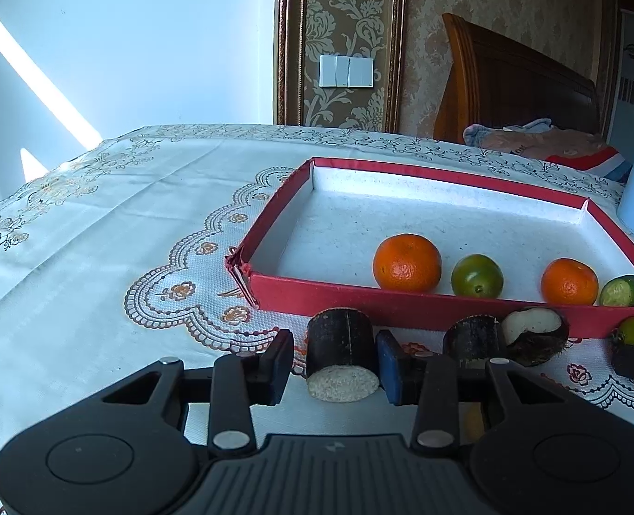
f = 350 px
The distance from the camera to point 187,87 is 75.7cm.
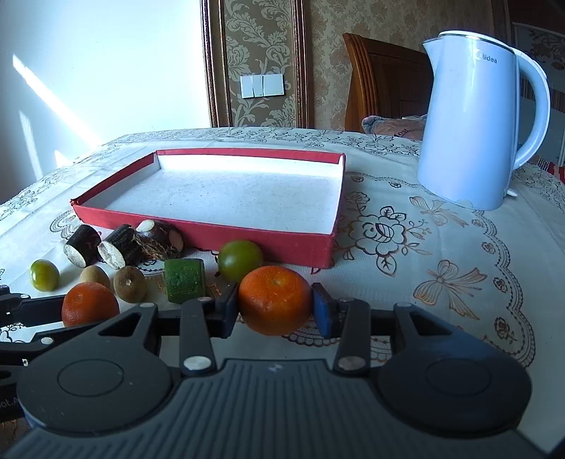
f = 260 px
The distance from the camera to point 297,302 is 12.3cm.
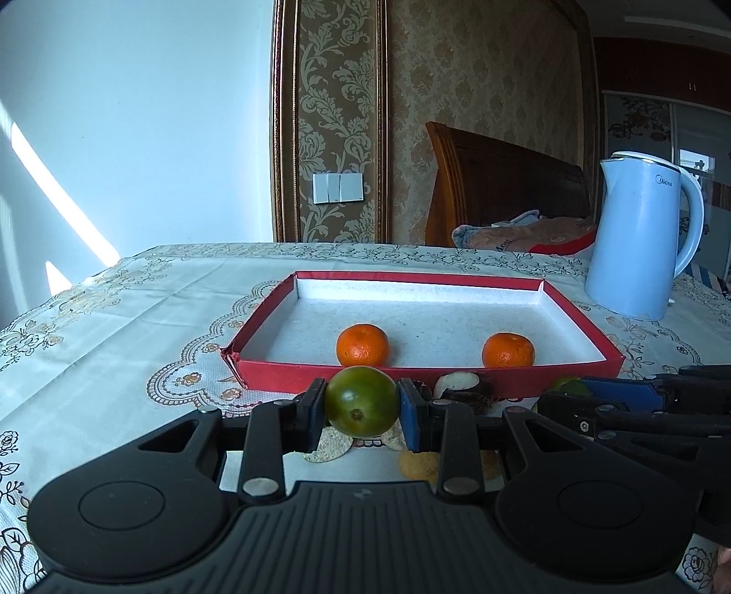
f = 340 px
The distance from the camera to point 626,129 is 234.8cm.
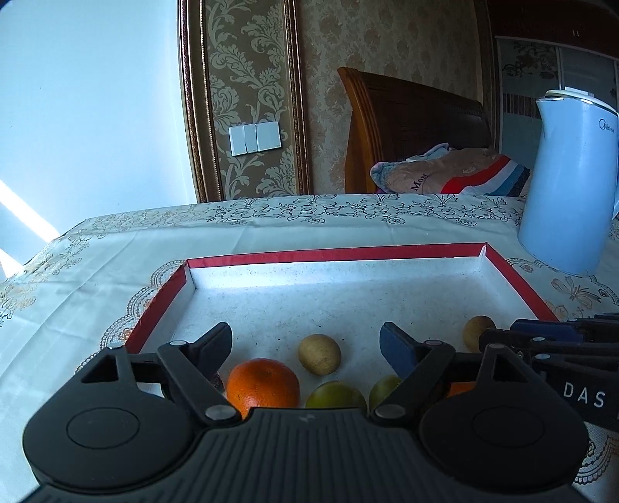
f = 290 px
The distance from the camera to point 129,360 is 8.2cm.
